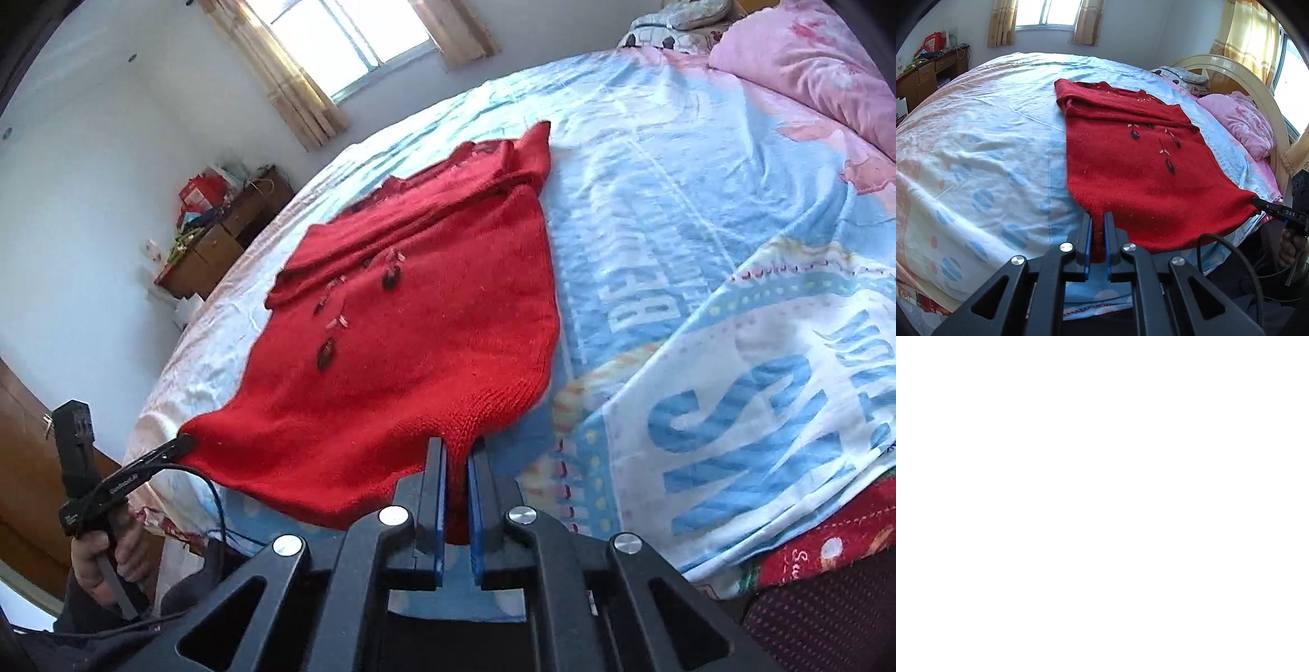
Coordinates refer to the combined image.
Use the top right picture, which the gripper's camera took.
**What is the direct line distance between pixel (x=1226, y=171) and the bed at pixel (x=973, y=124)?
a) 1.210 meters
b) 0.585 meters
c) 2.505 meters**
b

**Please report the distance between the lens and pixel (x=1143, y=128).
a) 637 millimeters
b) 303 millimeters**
b

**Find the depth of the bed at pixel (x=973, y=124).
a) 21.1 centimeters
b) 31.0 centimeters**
a

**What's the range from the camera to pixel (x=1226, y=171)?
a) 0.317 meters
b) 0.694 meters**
a

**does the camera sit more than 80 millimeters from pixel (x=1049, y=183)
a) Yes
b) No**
a

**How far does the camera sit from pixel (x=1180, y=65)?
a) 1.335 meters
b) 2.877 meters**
a

